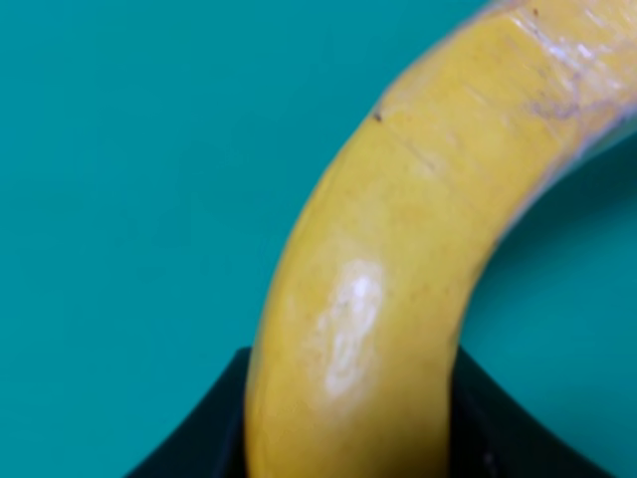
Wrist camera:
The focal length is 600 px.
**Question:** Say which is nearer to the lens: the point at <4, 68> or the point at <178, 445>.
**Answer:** The point at <178, 445>.

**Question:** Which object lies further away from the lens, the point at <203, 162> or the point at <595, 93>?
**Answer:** The point at <203, 162>.

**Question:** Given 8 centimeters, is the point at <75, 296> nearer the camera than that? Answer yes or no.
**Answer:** No.

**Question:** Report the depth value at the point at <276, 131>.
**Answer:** Around 19.9 centimeters.

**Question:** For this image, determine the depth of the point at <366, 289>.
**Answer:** Around 8.0 centimeters.

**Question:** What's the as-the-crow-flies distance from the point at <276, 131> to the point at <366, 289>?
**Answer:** Around 12.8 centimeters.

